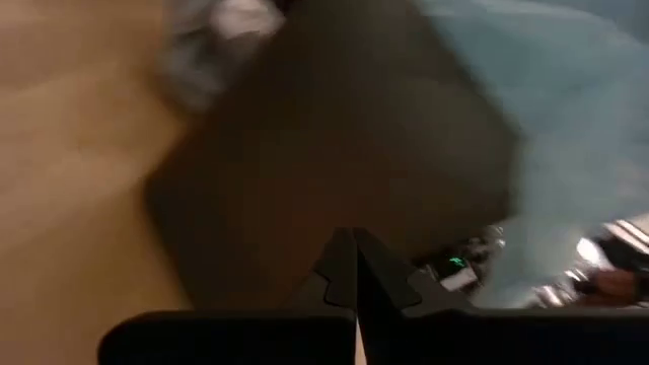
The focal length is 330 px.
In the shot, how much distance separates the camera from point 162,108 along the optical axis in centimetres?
34.5

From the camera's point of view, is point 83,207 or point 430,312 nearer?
point 430,312

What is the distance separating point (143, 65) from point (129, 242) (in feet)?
0.744

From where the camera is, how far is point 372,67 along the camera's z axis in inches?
6.72

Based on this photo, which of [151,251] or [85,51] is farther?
[85,51]

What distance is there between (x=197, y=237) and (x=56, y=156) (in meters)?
0.104

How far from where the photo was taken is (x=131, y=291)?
0.206 metres

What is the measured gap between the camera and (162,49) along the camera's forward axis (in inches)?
16.41

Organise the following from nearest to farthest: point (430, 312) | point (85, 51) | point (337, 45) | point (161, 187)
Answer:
1. point (430, 312)
2. point (337, 45)
3. point (161, 187)
4. point (85, 51)

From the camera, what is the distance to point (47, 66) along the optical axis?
0.802 feet

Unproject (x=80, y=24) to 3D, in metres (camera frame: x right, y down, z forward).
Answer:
(-0.230, -0.150, 0.303)

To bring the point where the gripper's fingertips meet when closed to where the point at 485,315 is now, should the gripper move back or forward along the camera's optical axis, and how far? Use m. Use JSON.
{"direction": "back", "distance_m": 0.074}

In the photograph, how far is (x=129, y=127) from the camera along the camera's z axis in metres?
0.285

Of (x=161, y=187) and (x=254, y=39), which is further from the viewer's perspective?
(x=254, y=39)

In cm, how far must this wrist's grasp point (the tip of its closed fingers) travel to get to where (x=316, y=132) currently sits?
8.7

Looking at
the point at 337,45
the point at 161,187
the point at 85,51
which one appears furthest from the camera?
the point at 85,51

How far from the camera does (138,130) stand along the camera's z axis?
11.57 inches

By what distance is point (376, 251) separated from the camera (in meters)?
0.085

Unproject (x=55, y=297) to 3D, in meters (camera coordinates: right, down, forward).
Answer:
(-0.141, 0.059, 0.169)

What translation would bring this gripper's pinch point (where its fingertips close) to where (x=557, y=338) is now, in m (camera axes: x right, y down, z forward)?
(0.015, -0.002, -0.074)

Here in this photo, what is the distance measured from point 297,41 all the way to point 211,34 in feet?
0.606

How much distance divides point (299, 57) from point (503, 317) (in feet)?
0.563

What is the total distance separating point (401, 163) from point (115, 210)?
0.643ft

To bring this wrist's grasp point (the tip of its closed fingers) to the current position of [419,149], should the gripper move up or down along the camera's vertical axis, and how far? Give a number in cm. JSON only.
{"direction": "up", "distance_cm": 3.7}

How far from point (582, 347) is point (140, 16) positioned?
0.516m

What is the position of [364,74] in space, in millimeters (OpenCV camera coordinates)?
(20, -58, 171)

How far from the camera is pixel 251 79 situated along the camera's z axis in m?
0.190
